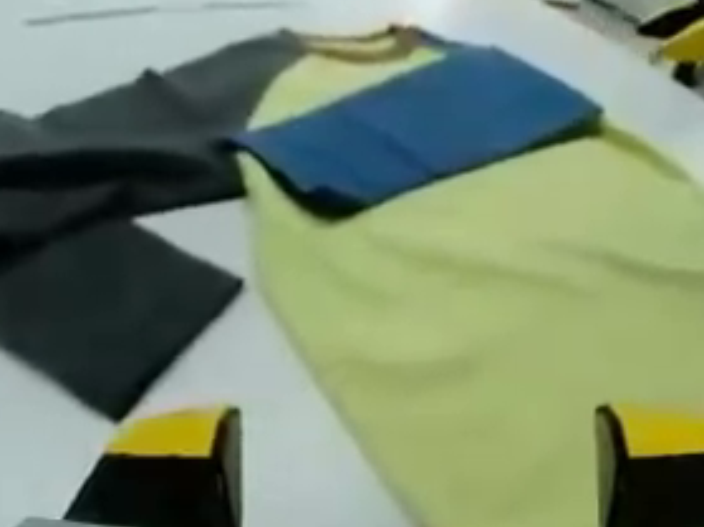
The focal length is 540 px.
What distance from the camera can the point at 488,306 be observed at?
24.7 centimetres

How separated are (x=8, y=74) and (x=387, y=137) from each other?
0.284 m

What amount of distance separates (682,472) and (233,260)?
207 millimetres

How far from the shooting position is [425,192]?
304mm

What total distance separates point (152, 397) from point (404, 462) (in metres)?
0.096

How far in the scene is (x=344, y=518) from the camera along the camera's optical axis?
16.9 centimetres

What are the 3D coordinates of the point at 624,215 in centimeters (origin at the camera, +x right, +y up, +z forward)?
(17.9, 2.8, 32.1)

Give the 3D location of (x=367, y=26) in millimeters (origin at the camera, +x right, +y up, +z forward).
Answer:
(11, 229, 484)

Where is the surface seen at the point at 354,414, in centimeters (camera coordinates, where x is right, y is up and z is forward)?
(0.0, -5.8, 19.9)

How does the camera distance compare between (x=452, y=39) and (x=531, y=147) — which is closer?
(x=531, y=147)

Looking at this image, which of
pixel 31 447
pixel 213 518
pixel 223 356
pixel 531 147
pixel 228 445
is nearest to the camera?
pixel 213 518

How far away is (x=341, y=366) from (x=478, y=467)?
0.218ft

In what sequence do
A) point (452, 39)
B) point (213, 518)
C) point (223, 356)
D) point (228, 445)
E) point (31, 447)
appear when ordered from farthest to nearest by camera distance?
point (452, 39) > point (223, 356) > point (31, 447) > point (228, 445) > point (213, 518)

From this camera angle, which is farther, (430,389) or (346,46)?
(346,46)

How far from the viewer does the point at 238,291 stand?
0.761 ft

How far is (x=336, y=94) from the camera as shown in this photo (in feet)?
1.198

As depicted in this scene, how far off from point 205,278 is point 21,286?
88 millimetres

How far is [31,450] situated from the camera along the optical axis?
163 millimetres

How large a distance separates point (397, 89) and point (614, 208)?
0.180 meters

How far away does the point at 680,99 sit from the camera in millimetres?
533

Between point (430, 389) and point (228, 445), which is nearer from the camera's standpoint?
point (228, 445)

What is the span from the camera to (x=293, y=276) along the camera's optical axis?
244 mm

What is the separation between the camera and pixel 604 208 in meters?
0.325
